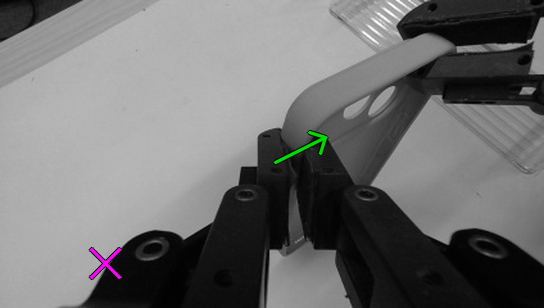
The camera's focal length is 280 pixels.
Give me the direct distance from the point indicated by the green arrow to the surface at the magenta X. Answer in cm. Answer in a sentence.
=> Measured point to point, the point indicated by the green arrow and the surface at the magenta X are 22.6 cm apart.
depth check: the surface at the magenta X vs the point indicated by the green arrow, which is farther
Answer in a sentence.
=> Of the pair the surface at the magenta X and the point indicated by the green arrow, the one farther out is the surface at the magenta X.
